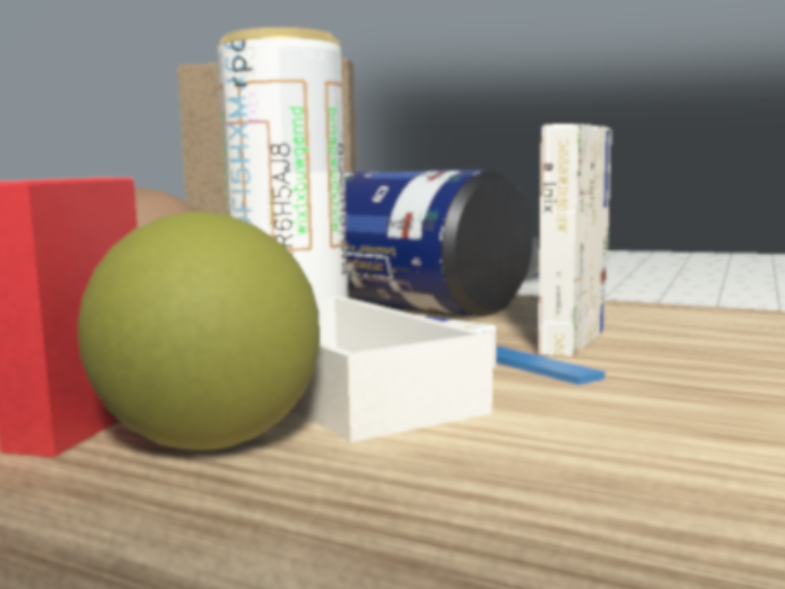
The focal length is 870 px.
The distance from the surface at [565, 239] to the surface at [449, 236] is 8.3 cm.
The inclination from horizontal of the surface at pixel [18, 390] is 90°.
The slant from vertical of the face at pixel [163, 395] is 17°.
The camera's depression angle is 9°.
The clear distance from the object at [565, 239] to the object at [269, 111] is 9.0 cm.
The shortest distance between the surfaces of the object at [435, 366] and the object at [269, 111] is 2.1 cm.
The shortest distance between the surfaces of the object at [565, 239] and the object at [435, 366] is 6.7 cm.
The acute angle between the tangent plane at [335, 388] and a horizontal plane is 90°.
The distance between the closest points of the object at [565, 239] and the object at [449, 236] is 4.9 cm.
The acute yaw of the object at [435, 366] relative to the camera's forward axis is 32°.
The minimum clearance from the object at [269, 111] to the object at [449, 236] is 3.8 cm.
